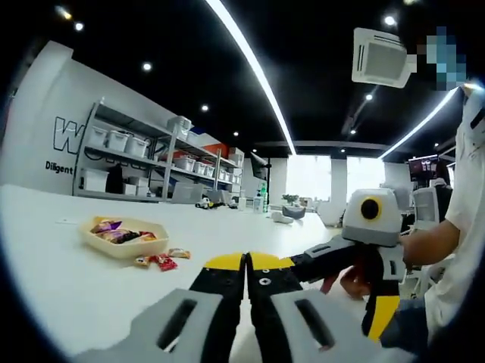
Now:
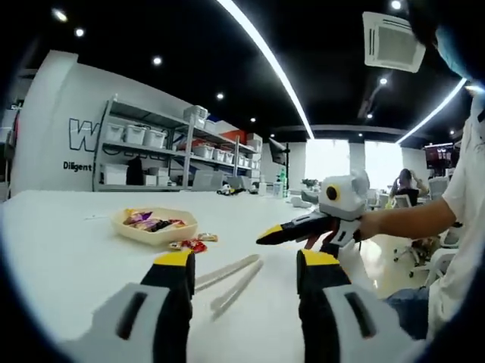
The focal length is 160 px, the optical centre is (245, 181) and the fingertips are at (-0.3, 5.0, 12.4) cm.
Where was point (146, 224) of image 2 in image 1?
[113, 235]
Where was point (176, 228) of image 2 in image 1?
[145, 241]
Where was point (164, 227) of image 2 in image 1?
[131, 239]
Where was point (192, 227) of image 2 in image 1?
[163, 241]
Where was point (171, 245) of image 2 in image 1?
[138, 260]
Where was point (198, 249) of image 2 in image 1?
[166, 267]
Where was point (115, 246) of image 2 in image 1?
[80, 256]
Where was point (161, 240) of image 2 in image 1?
[127, 254]
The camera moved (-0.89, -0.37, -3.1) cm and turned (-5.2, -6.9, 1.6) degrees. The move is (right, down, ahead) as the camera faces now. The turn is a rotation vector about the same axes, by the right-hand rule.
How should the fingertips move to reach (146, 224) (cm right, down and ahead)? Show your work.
Same point in image 1: (113, 235)
Lens distortion: too large to triangulate
Depth by eye ≈ 26.6 cm
Right of the camera ≈ -19.6 cm
Down from the camera ≈ 8.6 cm
Offset = (right, down, depth) - fingertips = (-19.6, 8.6, 26.6) - (-0.3, 5.0, 12.4) = (-19.3, 3.6, 14.2) cm
Between the fingers? no
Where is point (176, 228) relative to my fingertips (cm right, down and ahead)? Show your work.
Same point in image 1: (145, 241)
Lens distortion: too large to triangulate
Depth by eye ≈ 28.4 cm
Right of the camera ≈ -13.4 cm
Down from the camera ≈ 9.1 cm
Offset = (right, down, depth) - fingertips = (-13.4, 9.1, 28.4) - (-0.3, 5.0, 12.4) = (-13.1, 4.1, 16.0) cm
Between the fingers? no
